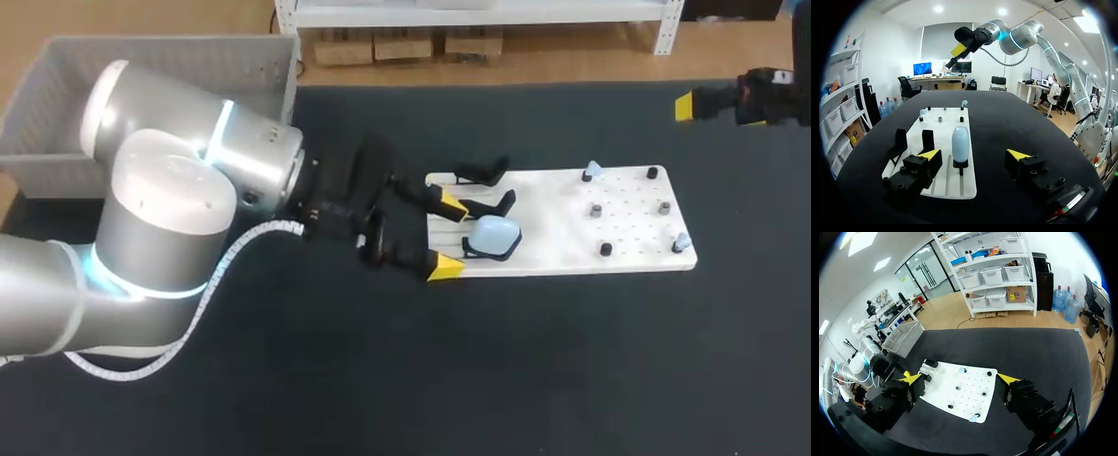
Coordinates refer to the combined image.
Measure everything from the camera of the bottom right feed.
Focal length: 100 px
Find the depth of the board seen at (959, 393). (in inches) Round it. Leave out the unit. 10
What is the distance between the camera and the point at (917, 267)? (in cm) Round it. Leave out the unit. 292
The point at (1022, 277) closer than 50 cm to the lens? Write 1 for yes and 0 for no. 0
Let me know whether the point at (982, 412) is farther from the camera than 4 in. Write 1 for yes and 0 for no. 1
